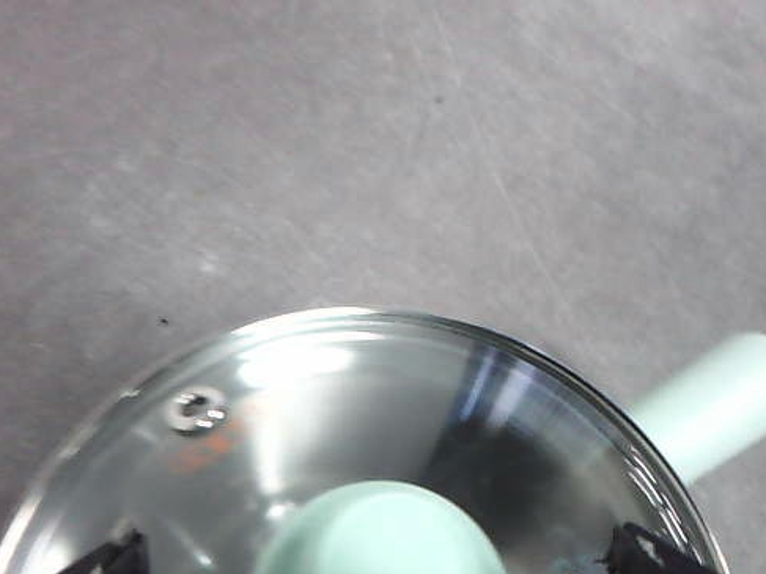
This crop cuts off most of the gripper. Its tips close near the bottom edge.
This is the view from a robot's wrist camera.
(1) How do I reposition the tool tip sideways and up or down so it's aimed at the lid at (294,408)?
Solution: left: 2.3cm, up: 0.0cm
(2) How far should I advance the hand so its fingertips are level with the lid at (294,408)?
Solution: 6.2cm
